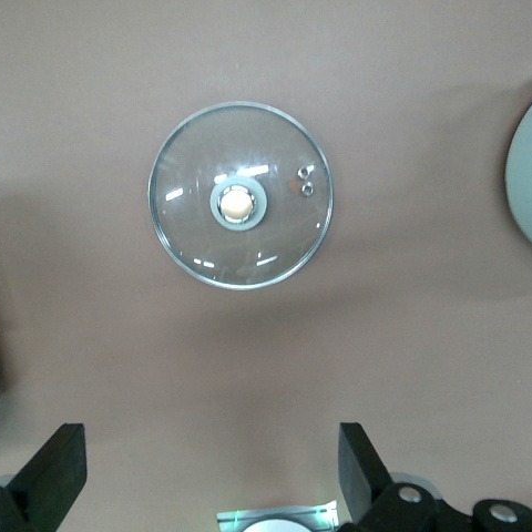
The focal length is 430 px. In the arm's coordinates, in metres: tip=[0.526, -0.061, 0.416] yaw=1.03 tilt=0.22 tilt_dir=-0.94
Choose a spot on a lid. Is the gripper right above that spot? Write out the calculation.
Lid: at (241, 193)
Where the gripper would land: (261, 224)
Gap right in the picture ≈ -0.022 m
Gap up in the picture ≈ 0.047 m
Picture right, in the arm's axes = (cos(yaw), sin(yaw)) = (cos(1.03), sin(1.03)) = (0.515, 0.857)
Picture up, in the arm's axes = (-sin(yaw), cos(yaw)) = (-0.857, 0.515)
Move = gap right × picture right + gap up × picture up = -0.022 × (0.515, 0.857) + 0.047 × (-0.857, 0.515) = (-0.052, 0.005) m
Goal = tip + move = (0.526, -0.061) + (-0.052, 0.005) = (0.474, -0.056) m
Distance to move = √((-0.052)² + 0.005²) = 0.052 m
Lined up (within 0.02 m)? 0.052 ≥ 0.02, so no
